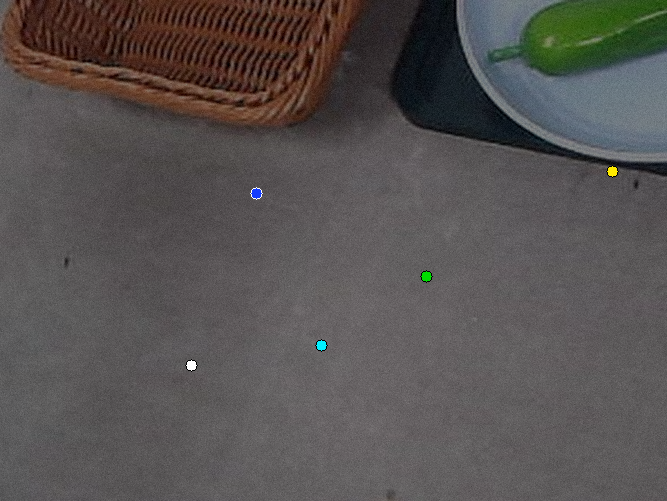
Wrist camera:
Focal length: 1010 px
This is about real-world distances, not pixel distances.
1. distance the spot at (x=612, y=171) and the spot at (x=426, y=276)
9.7 cm.
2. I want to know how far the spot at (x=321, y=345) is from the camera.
47.4 cm.
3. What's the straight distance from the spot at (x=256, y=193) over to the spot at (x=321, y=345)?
9.5 cm.
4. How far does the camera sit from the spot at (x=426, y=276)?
47.0 cm.
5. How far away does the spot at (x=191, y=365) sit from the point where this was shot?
49.5 cm.
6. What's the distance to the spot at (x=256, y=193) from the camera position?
52.3 cm.
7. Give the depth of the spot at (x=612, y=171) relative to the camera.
46.0 cm.
